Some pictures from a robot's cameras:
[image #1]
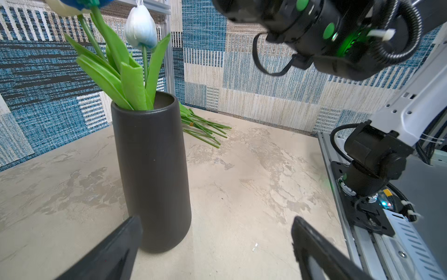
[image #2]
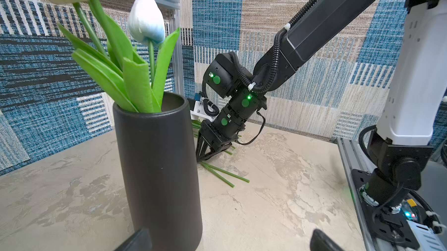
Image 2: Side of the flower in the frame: left.
